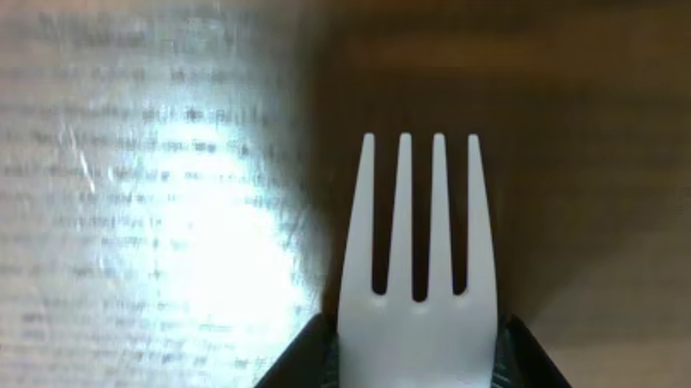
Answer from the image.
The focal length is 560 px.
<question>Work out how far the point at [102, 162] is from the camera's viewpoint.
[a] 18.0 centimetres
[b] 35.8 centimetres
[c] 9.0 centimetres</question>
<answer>c</answer>
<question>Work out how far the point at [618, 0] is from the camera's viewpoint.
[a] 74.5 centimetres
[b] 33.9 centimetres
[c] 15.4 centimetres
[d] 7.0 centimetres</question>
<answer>d</answer>
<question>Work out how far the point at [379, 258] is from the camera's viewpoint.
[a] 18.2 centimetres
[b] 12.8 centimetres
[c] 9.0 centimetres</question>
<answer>c</answer>
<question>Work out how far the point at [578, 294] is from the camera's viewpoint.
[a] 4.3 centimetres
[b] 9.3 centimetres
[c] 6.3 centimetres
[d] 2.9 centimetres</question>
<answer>b</answer>
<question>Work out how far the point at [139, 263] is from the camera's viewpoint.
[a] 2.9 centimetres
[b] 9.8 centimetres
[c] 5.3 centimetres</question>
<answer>b</answer>
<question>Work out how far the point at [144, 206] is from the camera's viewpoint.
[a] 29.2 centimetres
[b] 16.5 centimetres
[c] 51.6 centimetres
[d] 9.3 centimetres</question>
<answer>d</answer>
